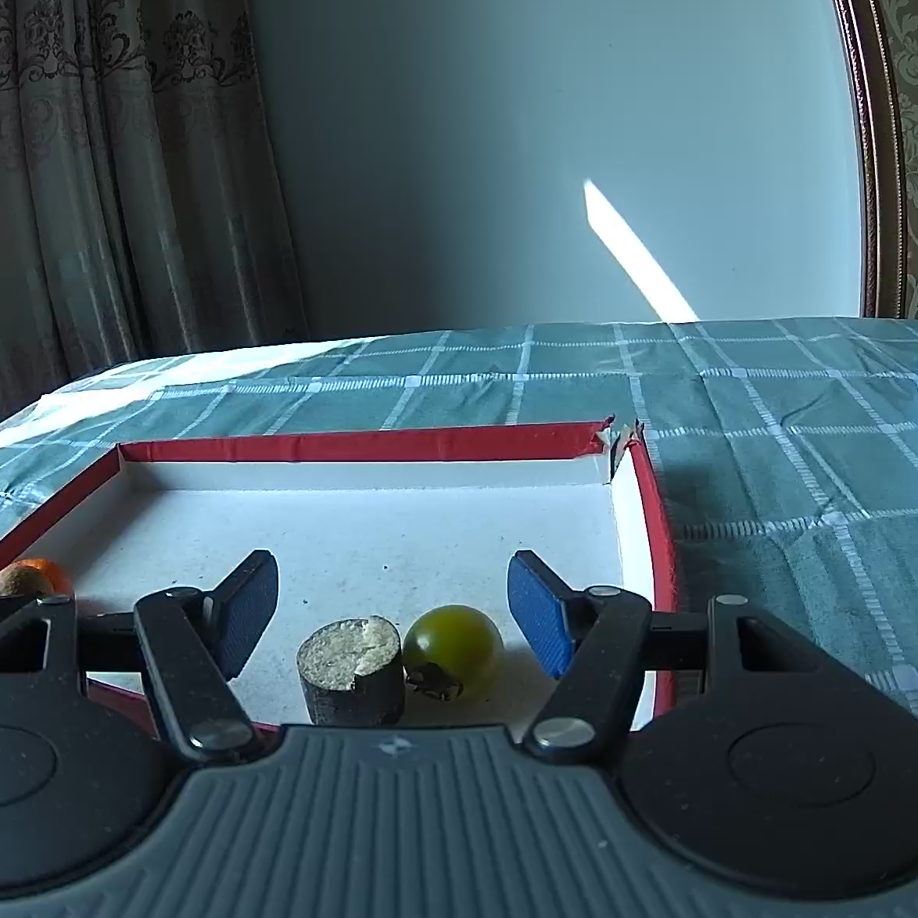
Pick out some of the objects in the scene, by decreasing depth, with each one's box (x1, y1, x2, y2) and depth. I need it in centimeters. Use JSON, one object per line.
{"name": "orange round fruit", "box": [13, 558, 74, 596], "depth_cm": 24.1}
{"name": "green tomato", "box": [402, 605, 504, 701], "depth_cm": 17.3}
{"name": "gray cylindrical block", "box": [296, 616, 405, 727], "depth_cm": 16.9}

